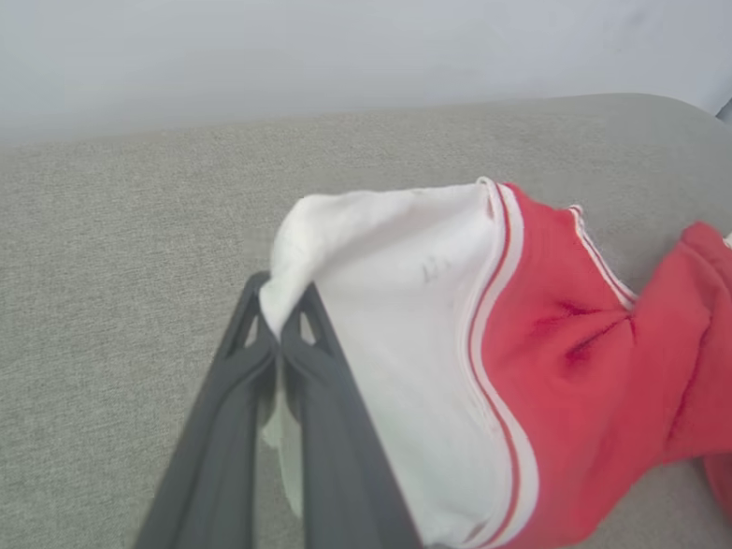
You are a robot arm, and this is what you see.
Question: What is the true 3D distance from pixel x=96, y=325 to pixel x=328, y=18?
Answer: 417 mm

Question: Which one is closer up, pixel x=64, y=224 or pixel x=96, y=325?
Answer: pixel x=96, y=325

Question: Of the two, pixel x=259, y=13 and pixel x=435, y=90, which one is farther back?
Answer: pixel x=435, y=90

